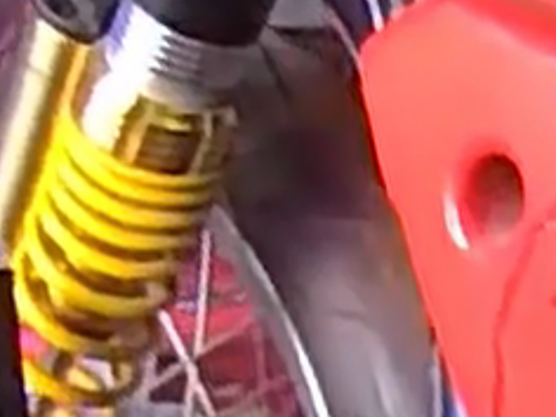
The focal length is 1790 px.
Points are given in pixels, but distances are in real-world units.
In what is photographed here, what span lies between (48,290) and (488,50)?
257 millimetres

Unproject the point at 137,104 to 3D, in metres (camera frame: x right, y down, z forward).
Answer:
(-0.048, -0.035, 0.608)

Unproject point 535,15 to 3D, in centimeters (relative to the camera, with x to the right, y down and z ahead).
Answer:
(6.7, -5.1, 47.5)

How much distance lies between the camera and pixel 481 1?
48.3cm

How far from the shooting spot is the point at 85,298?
658 mm

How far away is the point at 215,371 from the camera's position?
2.759ft

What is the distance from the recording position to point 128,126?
24.11 inches

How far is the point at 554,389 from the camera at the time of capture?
45.5 centimetres

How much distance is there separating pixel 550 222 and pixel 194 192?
207mm

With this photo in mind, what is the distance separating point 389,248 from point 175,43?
119 mm

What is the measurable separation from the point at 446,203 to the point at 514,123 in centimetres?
2.9

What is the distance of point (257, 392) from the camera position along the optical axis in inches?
32.96

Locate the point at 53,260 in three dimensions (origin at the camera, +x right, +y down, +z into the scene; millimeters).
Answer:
(-83, 19, 661)

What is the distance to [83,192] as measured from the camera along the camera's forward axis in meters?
0.636

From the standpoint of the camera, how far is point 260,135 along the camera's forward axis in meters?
0.734

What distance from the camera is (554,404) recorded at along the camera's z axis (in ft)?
1.497
